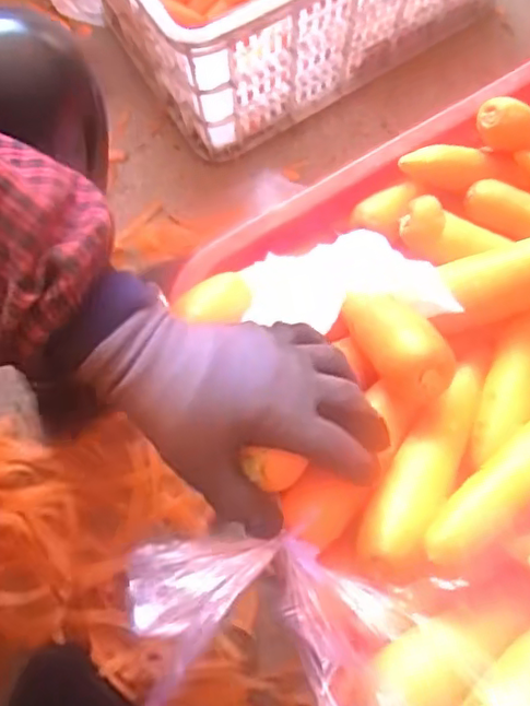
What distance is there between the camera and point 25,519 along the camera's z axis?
754 mm

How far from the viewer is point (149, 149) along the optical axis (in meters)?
0.849

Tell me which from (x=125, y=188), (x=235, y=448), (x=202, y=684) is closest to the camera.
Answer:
(x=235, y=448)

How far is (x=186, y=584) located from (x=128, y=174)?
23.84 inches

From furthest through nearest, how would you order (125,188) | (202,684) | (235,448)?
(125,188)
(202,684)
(235,448)

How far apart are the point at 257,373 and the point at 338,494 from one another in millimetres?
97

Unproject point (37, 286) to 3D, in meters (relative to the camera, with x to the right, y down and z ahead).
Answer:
(-0.114, -0.037, 0.332)

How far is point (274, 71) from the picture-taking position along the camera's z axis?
0.714 metres

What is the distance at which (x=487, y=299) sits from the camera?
0.461m

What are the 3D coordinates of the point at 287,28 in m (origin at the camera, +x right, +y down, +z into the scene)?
(0.024, -0.353, 0.649)

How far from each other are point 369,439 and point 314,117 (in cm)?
56.6

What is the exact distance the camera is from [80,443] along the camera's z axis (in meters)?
0.775

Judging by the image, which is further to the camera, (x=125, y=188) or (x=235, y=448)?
(x=125, y=188)

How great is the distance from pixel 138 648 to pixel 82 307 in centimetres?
49.2

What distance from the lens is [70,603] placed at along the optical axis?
2.418 feet

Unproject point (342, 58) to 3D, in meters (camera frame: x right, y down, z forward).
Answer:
(0.098, -0.376, 0.767)

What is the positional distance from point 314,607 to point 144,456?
41.2 centimetres

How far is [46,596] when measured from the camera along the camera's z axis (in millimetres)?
739

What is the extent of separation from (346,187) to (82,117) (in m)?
0.219

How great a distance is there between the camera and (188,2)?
2.695ft

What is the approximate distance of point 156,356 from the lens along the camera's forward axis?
14.36 inches
